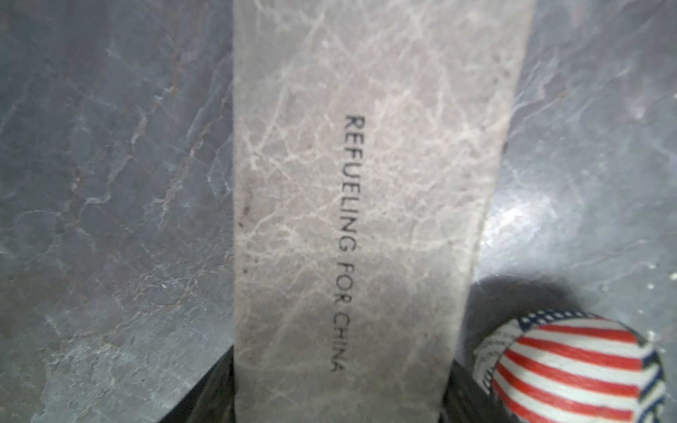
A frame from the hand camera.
The camera depth at the point at [169, 387] is 5.0 in.
The straight-line distance between the point at [134, 98] and the point at [547, 152] is 6.2 in.
The additional distance from the camera to the point at [212, 136], beyond the point at [237, 391], is 0.8 in.
